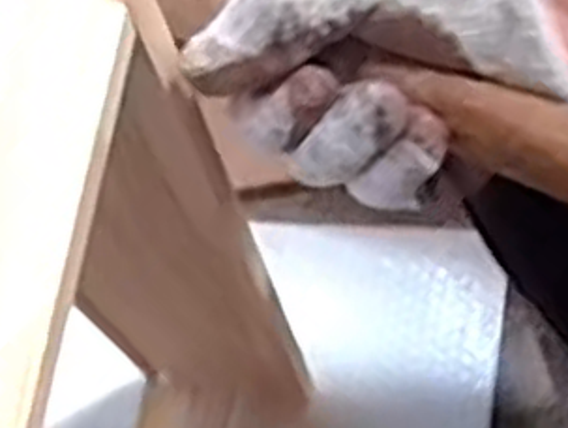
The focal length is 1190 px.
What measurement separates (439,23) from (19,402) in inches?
5.96

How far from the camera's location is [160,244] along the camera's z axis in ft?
2.456

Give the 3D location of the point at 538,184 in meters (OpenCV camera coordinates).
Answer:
(0.072, -0.008, 0.335)

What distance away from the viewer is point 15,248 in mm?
286

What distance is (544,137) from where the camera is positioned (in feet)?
1.080

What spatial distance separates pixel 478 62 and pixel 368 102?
0.109 ft

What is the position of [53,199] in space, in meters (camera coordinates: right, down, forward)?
(-0.056, -0.003, 0.291)

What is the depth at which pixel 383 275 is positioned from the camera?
0.830 m

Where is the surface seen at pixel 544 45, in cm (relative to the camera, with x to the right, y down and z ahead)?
(7.2, -4.6, 32.9)

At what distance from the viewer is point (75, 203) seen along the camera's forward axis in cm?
29.0

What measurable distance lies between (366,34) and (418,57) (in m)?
0.016

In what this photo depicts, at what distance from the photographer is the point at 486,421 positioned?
2.623ft

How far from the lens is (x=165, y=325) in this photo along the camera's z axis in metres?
0.774

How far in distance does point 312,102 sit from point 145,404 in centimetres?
50.6

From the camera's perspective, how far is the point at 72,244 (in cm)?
28.6

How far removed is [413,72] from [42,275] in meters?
0.123

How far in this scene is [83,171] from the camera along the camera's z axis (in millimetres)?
293
